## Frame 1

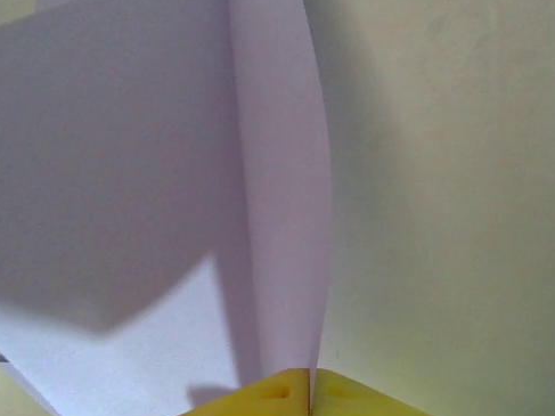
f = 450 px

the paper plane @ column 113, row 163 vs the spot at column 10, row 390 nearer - the paper plane @ column 113, row 163
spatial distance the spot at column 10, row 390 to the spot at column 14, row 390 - 1.1 cm
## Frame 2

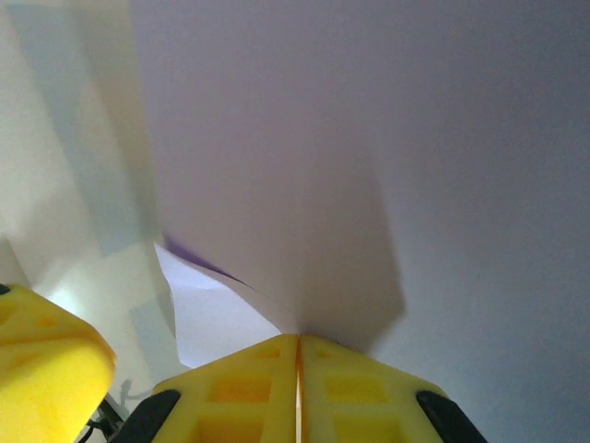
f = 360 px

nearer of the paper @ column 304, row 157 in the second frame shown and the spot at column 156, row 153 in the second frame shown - the paper @ column 304, row 157 in the second frame shown
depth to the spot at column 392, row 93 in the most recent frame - 5.6 cm
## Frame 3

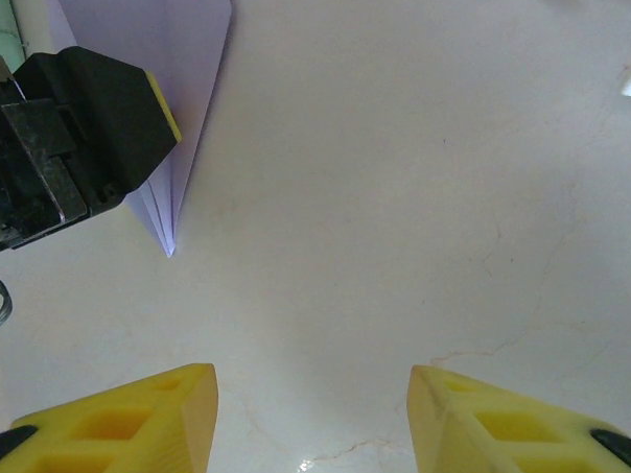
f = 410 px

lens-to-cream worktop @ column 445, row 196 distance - 15.6 cm
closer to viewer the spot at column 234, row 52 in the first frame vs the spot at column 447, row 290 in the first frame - the spot at column 447, row 290 in the first frame
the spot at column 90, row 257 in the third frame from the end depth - 15.1 cm
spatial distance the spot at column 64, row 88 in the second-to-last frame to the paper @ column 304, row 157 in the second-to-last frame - 14.1 cm
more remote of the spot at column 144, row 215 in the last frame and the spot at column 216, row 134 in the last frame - the spot at column 144, row 215 in the last frame
